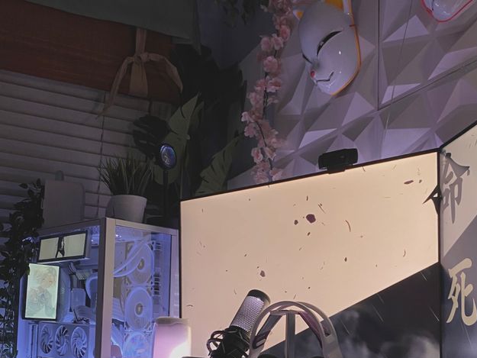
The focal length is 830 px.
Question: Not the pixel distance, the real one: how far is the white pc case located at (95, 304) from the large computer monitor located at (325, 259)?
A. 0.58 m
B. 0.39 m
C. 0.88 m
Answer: A

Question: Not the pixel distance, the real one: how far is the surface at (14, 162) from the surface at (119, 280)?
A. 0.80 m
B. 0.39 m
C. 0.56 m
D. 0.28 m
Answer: C

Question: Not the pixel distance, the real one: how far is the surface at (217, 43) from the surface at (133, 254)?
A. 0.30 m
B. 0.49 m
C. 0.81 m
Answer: C

